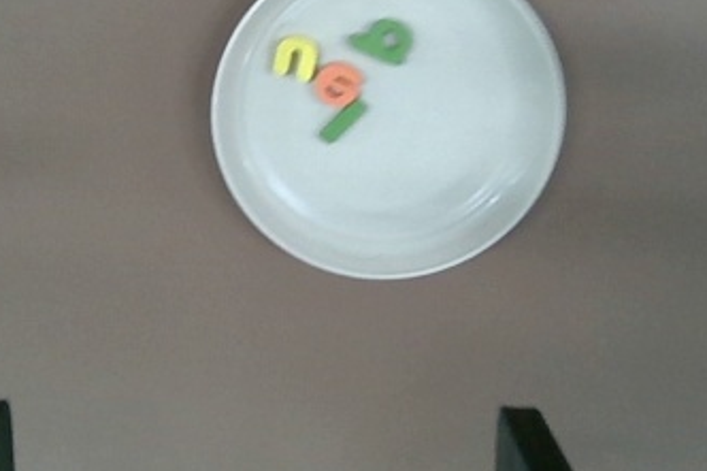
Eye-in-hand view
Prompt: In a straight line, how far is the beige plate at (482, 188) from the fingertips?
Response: The fingertips are 34.6 cm from the beige plate at (482, 188).

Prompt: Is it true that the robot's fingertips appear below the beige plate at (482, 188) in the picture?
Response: Yes.

